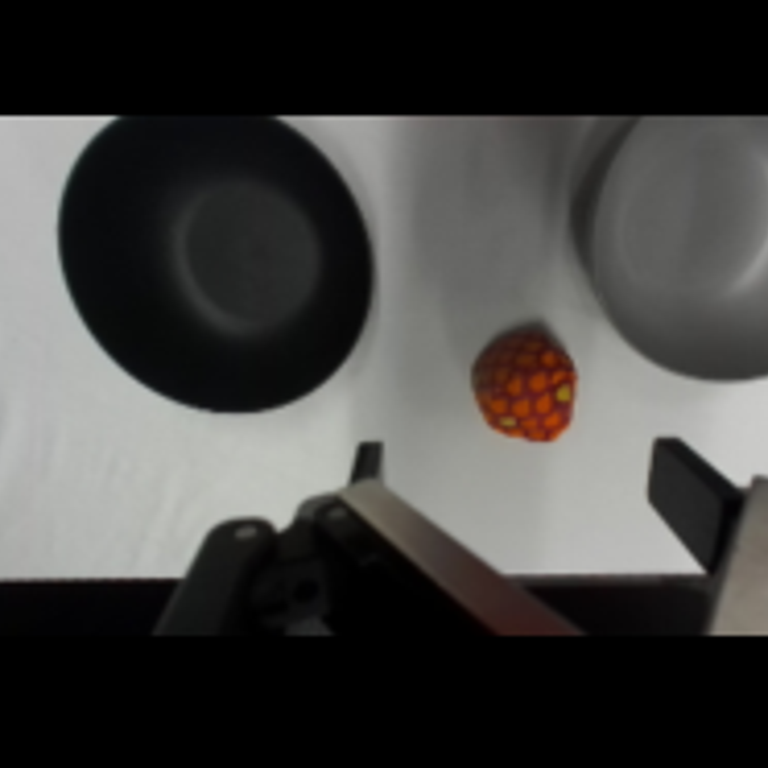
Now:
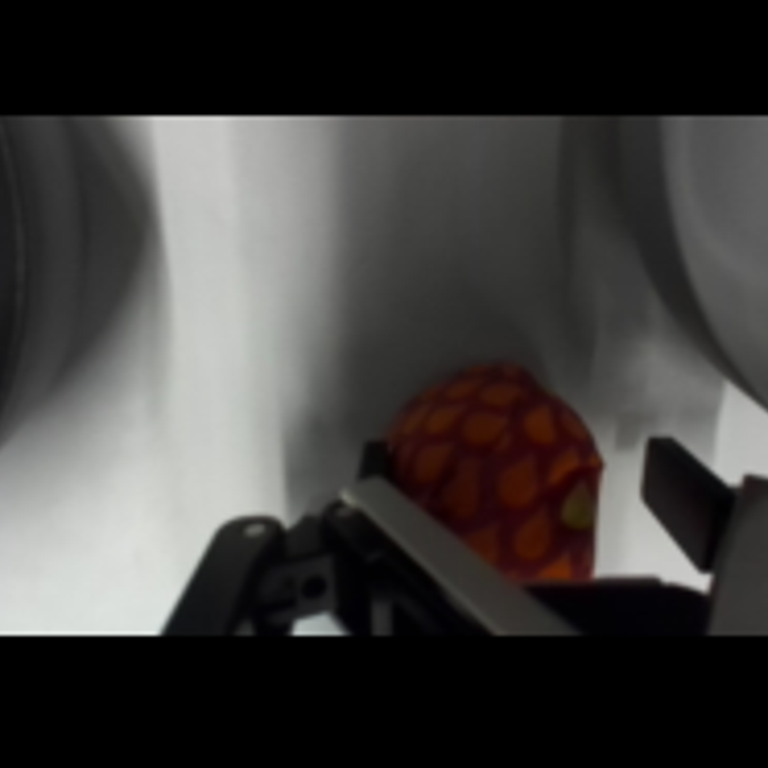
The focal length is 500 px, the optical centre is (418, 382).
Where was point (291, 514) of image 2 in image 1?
[425, 403]
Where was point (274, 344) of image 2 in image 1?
[423, 322]
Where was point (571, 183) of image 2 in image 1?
[565, 249]
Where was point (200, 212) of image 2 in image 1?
[395, 262]
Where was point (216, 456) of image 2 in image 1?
[392, 374]
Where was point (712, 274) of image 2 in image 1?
[632, 291]
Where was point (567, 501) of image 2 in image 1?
[553, 389]
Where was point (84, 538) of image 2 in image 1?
[328, 412]
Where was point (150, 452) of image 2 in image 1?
[362, 371]
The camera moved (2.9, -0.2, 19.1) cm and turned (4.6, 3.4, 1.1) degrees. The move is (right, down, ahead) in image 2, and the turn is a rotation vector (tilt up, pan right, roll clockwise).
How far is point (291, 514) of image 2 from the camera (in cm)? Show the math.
In image 1: (425, 403)
Lens distortion: small
With the camera's turn undone = (425, 403) rotated by (-4.6, -3.4, -1.1) degrees = (396, 444)
Disparity in x = 396 - 291 = 105 px
Pixels from centre = 396 - 418 = -22 px
Depth = (focal length · move right - pixels from centre · move ahead) / disparity = (500 · 2.9 - (-22) · 19.1) / 105 = (1450 - (-420.2)) / 105 = 1870.2 / 105 = 17.8 cm
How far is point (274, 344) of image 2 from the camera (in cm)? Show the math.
In image 1: (423, 322)
Lens distortion: small
With the camera's turn undone = (423, 322) rotated by (-4.6, -3.4, -1.1) degrees = (393, 363)
Disparity in x = 393 - 274 = 119 px
Pixels from centre = 393 - 418 = -25 px
Depth = (focal length · move right - pixels from centre · move ahead) / disparity = (500 · 2.9 - (-25) · 19.1) / 119 = (1450 - (-477.5)) / 119 = 1927.5 / 119 = 16.2 cm
